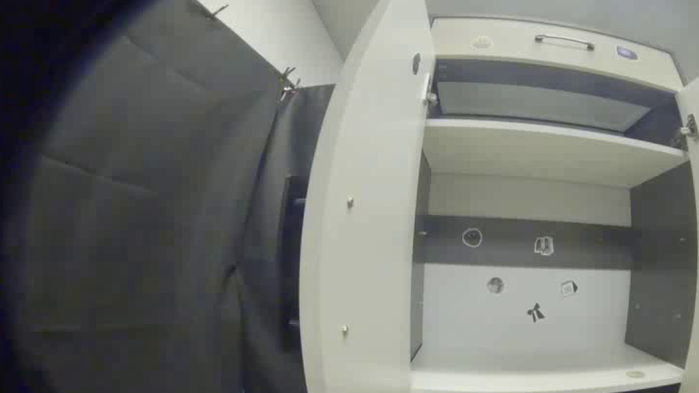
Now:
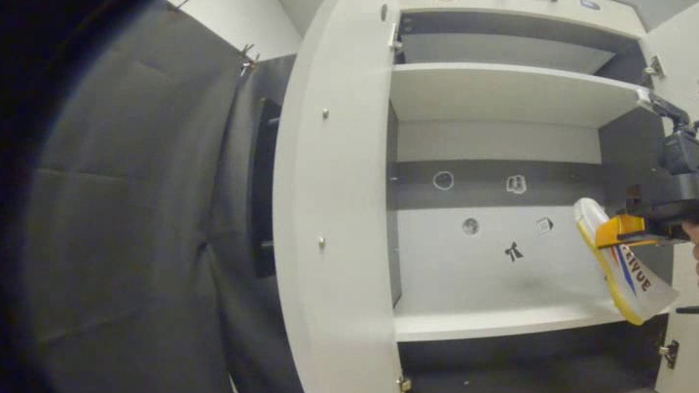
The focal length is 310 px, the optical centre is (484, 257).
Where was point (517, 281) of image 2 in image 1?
[536, 345]
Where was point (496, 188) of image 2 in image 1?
[523, 248]
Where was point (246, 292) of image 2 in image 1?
[271, 320]
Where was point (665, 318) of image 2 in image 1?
[676, 387]
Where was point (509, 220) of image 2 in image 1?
[534, 281]
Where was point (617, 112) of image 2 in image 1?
[650, 174]
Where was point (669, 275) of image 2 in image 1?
[685, 344]
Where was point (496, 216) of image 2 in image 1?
[522, 276]
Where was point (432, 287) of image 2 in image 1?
[452, 344]
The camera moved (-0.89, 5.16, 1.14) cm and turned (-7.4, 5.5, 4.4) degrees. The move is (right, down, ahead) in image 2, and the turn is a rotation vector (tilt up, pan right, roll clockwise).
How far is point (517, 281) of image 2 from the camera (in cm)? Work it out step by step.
Match in image 1: (536, 345)
Lens distortion: too large to triangulate
Estimated depth ≈ 63.9 cm
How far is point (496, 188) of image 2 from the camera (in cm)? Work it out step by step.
Match in image 1: (523, 248)
Lens distortion: too large to triangulate
Estimated depth ≈ 61.0 cm
